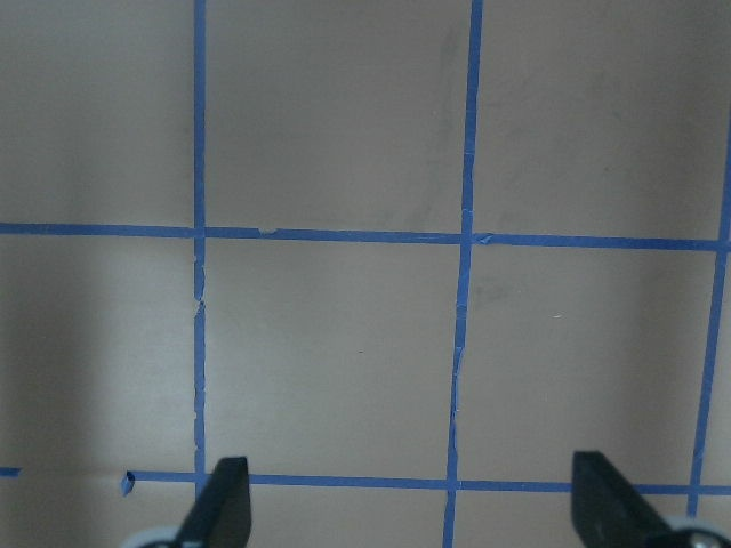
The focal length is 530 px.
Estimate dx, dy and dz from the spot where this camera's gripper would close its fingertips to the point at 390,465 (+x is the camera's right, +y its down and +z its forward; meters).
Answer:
(0.010, 0.124, 0.348)

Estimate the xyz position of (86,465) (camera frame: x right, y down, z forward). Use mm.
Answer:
(-271, 183, 510)

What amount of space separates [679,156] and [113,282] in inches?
20.59

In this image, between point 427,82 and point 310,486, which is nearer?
point 427,82

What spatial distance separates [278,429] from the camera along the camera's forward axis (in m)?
0.504

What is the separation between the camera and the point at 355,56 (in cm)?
46.1

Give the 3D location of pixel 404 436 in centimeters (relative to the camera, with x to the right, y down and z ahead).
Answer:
(3.6, 15.3, 50.5)

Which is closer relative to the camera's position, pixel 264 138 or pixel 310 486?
pixel 264 138

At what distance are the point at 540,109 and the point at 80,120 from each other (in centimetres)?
40.7

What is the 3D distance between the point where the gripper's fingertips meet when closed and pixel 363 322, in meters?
0.331

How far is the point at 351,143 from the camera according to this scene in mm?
471

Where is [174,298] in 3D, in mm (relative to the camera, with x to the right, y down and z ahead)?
(-178, 21, 489)

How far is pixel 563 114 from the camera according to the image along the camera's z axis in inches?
18.38

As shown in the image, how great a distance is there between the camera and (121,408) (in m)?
0.502

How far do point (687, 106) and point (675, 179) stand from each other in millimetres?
64

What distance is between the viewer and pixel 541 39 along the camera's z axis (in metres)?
0.459

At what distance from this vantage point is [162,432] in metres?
0.505

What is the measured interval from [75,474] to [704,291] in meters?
0.618

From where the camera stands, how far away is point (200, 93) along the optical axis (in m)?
0.466

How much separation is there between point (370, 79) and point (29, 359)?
40.8 cm

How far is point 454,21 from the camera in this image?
45.7cm

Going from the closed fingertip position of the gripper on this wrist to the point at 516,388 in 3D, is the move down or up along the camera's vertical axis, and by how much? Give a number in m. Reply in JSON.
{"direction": "down", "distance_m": 0.048}

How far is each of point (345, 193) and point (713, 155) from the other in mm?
330

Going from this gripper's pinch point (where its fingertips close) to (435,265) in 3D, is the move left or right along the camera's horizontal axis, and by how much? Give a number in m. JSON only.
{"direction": "right", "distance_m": 0.050}
